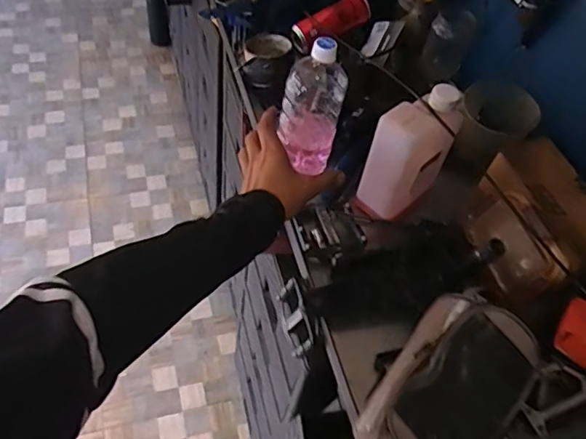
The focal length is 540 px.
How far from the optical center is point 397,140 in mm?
670

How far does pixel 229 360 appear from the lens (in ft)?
4.920

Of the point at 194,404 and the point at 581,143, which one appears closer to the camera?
the point at 581,143

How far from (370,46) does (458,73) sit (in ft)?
0.555

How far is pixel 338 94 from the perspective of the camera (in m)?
0.726

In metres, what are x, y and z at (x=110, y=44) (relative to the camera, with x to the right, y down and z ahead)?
(-0.716, -0.687, 2.106)

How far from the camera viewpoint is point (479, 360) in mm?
542

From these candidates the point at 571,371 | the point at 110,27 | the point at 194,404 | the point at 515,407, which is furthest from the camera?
the point at 110,27

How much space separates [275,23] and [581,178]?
603 millimetres

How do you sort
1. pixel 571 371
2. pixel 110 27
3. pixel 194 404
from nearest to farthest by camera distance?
pixel 571 371, pixel 194 404, pixel 110 27

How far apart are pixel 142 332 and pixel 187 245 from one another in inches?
3.65

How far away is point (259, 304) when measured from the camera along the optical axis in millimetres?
1074

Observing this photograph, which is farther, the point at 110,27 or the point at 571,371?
the point at 110,27

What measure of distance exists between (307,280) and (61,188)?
1.357 metres

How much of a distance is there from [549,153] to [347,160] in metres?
0.292

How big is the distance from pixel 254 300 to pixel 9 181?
1128 mm

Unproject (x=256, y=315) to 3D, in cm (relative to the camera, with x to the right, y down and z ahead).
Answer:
(-7.5, 19.4, 109.0)

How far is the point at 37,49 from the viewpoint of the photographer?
2.100m

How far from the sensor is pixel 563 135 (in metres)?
0.769

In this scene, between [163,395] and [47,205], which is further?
[47,205]

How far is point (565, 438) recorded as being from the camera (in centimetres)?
55.2

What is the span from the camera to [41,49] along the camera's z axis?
6.967 feet

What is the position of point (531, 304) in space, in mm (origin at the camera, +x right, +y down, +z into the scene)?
(296, 105, 666)
